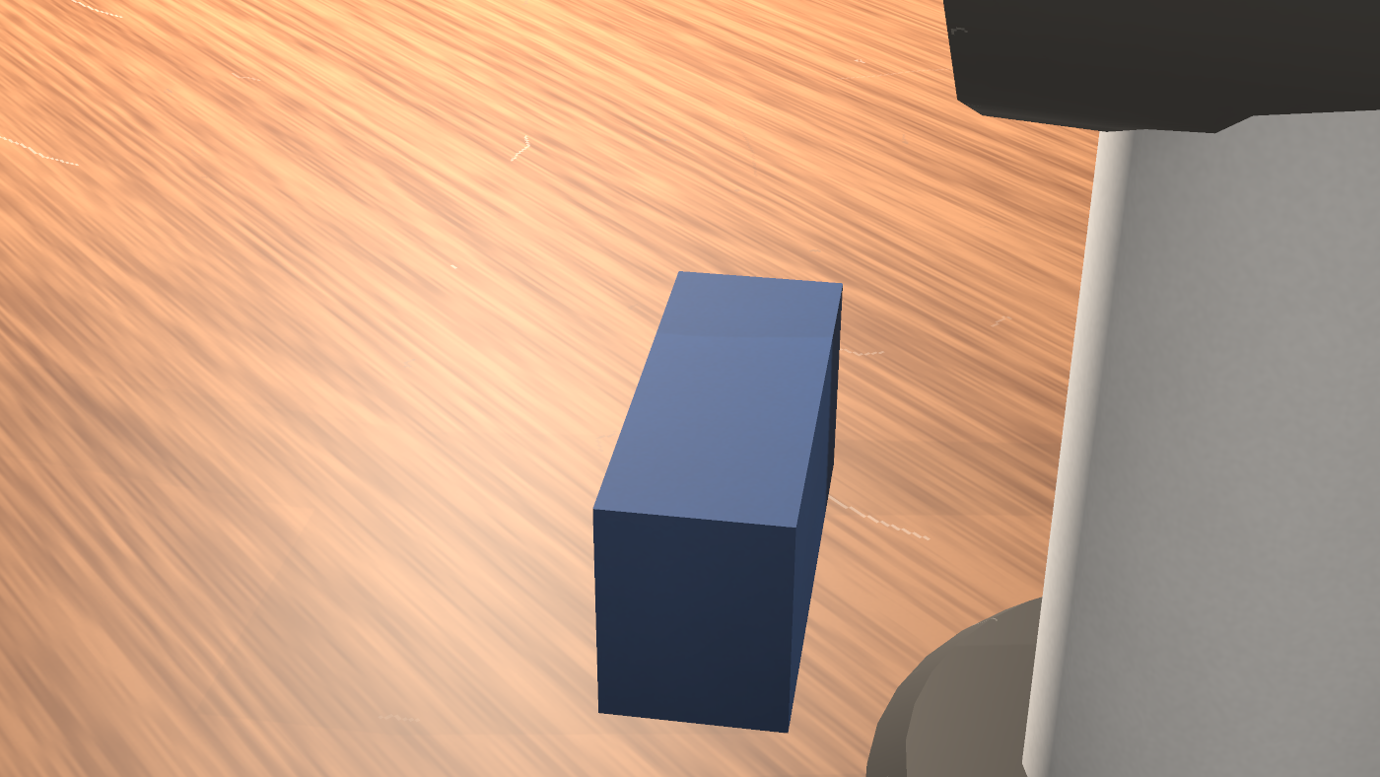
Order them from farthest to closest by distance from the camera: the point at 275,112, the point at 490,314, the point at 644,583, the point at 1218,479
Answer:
1. the point at 275,112
2. the point at 490,314
3. the point at 644,583
4. the point at 1218,479

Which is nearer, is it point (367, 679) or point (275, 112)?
point (367, 679)

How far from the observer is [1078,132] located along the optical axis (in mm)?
438

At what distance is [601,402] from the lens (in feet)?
1.086

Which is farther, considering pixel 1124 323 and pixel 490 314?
pixel 490 314

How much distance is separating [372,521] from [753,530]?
3.32 inches

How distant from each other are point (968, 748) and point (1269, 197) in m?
0.080

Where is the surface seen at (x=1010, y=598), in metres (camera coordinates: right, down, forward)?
(0.049, 0.032, 0.282)

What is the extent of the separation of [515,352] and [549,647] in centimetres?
8.8

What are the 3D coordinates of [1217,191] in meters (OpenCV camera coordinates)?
(0.041, -0.015, 0.146)

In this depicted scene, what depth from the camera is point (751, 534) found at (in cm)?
23.9

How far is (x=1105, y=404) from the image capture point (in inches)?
6.49

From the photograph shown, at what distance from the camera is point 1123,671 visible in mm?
172

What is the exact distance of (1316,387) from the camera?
0.148 meters

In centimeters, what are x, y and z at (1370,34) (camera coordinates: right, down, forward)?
(4.7, -2.4, 12.9)

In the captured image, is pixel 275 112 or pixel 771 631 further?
pixel 275 112

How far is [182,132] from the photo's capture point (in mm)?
436

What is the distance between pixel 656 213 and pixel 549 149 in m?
0.043

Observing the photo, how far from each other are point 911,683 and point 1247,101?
0.094m

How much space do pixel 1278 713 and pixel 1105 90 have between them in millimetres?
59

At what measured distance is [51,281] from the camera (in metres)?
0.371

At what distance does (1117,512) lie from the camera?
0.167 metres

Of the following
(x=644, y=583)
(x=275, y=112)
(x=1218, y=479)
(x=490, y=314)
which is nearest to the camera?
(x=1218, y=479)
